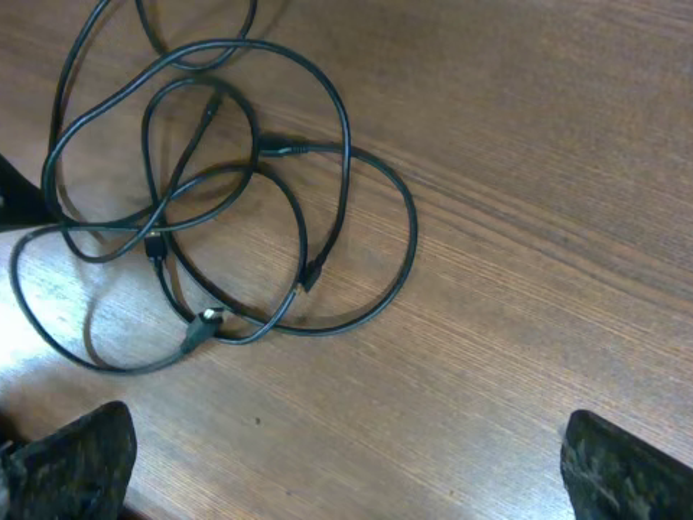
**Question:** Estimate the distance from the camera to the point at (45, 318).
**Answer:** approx. 42.5 cm

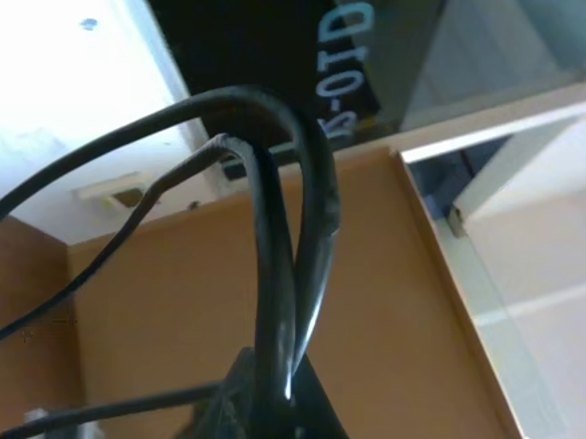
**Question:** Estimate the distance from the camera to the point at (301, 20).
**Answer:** approx. 62.5 cm

